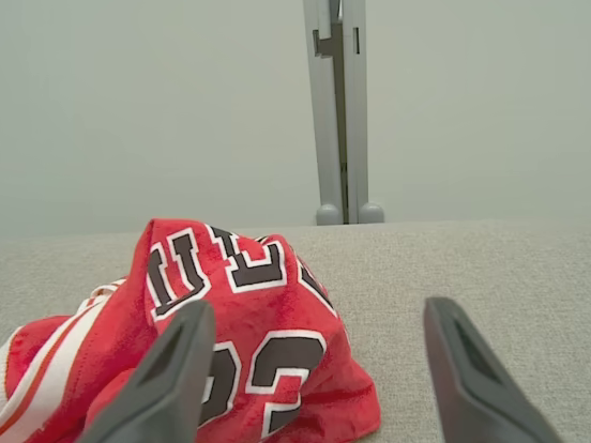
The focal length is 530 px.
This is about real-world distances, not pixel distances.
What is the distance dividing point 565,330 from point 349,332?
127 millimetres

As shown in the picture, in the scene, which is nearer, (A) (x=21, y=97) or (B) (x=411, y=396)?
(B) (x=411, y=396)

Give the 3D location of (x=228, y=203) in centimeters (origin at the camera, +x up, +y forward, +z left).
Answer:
(2.7, 88.3, 10.9)

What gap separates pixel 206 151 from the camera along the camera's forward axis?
2.798 ft

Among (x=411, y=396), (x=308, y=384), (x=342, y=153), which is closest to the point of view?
(x=308, y=384)

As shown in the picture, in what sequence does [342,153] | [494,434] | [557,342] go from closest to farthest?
1. [494,434]
2. [557,342]
3. [342,153]

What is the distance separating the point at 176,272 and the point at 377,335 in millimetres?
144

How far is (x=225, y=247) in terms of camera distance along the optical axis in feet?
0.744

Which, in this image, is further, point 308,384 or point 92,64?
point 92,64

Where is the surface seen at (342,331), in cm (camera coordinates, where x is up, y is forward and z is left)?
(-4.6, 21.9, -2.0)

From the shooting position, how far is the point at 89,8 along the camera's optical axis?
2.583 feet

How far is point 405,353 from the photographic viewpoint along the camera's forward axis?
29.6 cm

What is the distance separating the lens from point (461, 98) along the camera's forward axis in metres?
0.769

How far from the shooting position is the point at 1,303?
39.7 cm

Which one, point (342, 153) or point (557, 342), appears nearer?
point (557, 342)

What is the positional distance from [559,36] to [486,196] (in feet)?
0.774

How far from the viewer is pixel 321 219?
867mm

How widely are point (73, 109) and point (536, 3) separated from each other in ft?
2.243

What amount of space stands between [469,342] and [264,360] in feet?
0.423

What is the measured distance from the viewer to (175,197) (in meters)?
0.888

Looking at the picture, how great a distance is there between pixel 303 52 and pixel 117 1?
0.897 feet

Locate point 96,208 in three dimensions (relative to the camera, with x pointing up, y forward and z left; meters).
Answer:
(0.021, 0.911, 0.337)

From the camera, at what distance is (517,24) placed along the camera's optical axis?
0.723 metres
